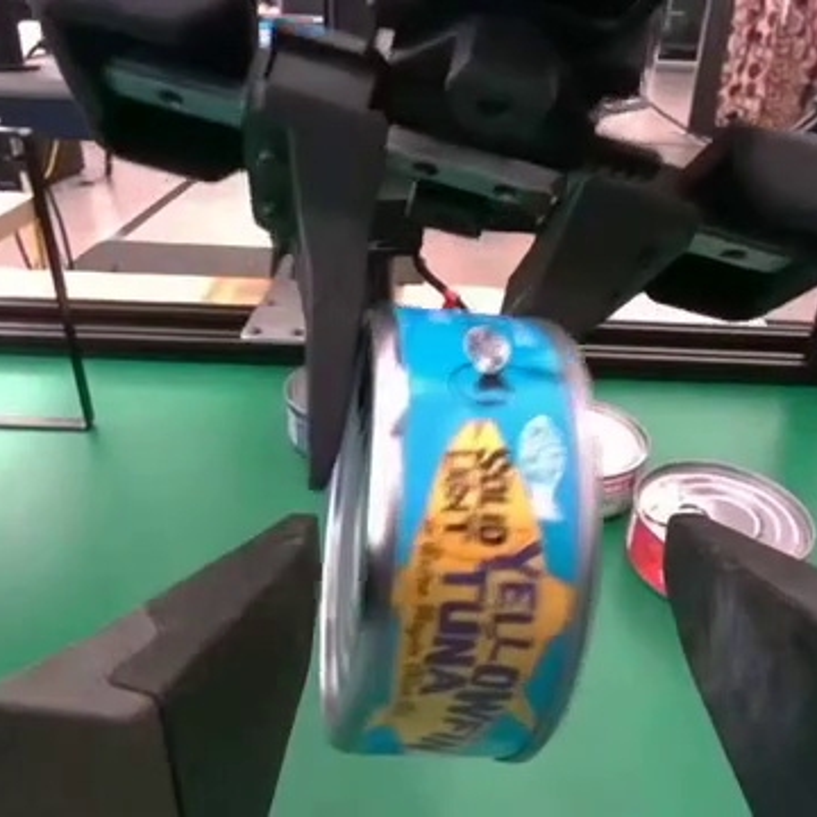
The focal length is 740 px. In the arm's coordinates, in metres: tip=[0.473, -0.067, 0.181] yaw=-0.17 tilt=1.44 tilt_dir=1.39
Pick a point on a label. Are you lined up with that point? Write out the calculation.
Label: at (479, 534)
Spot straight below the gripper: (496, 543)
Error right in the picture ~ -0.003 m
Error up in the picture ~ -0.004 m
Picture right, in the arm's axes = (cos(yaw), sin(yaw)) = (cos(-0.17), sin(-0.17)) = (0.986, -0.169)
Picture up, in the arm's axes = (-sin(yaw), cos(yaw)) = (0.169, 0.986)
Move = error right * picture right + error up * picture up = -0.003 * (0.986, -0.169) + (-0.004) * (0.169, 0.986) = (-0.004, -0.003) m
Target = tip + move = (0.473, -0.067) + (-0.004, -0.003) = (0.469, -0.070) m
Length of the move = sqrt((-0.004)**2 + (-0.003)**2) = 0.005 m
Lined up (within 0.02 m)? 0.005 < 0.02, so yes
